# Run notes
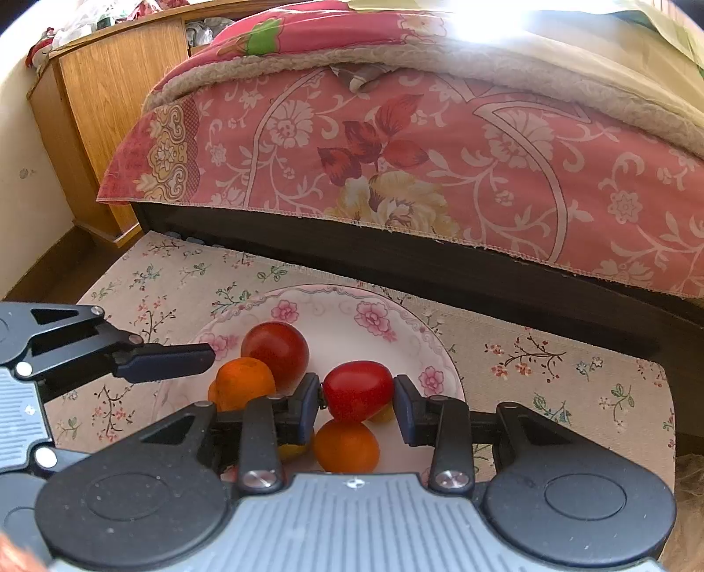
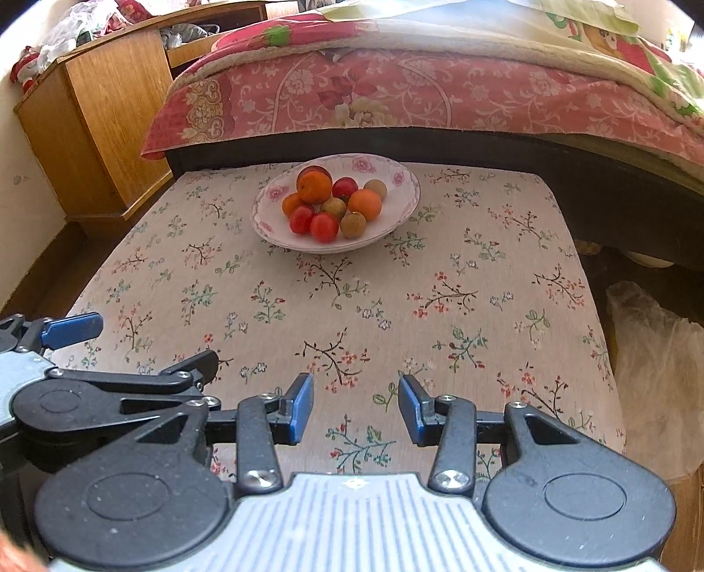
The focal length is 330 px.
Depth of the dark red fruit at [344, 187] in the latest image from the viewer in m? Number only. 0.343
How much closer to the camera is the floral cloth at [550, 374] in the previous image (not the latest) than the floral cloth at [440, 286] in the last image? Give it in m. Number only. 0.089
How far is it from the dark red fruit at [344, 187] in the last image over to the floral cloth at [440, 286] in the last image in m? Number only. 0.154
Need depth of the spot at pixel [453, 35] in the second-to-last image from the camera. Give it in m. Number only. 0.138
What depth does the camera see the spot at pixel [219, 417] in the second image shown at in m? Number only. 0.087
